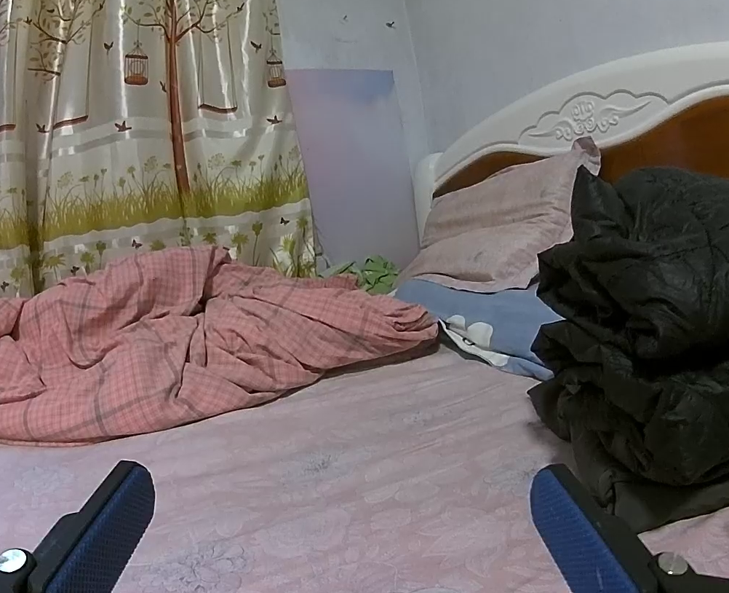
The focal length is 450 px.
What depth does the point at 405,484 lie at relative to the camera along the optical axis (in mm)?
321

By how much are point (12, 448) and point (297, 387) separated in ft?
1.321

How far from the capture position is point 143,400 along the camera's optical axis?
46.9 centimetres

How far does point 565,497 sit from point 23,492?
0.466 metres

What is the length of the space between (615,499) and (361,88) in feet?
4.976

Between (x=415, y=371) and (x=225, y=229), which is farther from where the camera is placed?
(x=225, y=229)

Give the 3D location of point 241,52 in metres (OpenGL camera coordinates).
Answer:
(-0.373, 0.780, -1.221)

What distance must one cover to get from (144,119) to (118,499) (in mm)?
1251

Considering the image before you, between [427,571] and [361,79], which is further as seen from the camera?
[361,79]

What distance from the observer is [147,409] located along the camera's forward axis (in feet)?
1.523

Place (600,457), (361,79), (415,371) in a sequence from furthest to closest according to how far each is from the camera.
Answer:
1. (361,79)
2. (415,371)
3. (600,457)

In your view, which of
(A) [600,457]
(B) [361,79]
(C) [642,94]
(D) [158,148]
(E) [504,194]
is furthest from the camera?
(B) [361,79]

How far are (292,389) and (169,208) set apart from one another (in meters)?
0.809

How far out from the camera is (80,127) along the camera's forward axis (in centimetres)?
100.4

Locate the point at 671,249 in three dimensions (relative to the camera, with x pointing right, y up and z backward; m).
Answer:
(0.170, 0.030, -0.204)

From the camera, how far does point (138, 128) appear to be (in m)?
1.048

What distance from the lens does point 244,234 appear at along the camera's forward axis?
123.3 cm

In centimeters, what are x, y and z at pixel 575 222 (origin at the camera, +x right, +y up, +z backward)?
(13.4, 4.9, -25.9)

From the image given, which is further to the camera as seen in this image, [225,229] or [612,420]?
[225,229]

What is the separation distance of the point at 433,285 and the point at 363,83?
97.5 centimetres

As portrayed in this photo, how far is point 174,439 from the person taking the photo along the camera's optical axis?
444 millimetres

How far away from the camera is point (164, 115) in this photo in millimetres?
1127

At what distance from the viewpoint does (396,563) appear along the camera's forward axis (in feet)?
0.738
